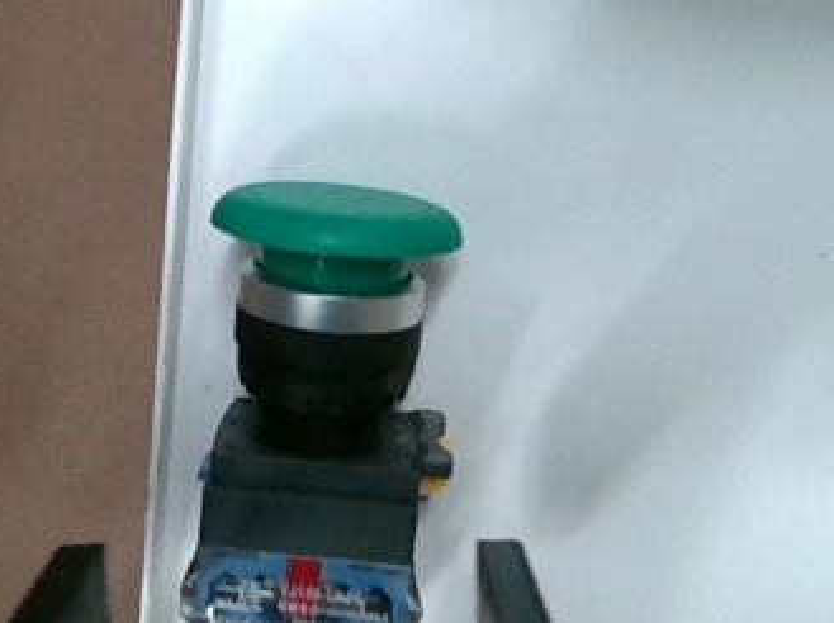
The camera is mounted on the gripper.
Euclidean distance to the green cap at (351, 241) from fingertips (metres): 0.060
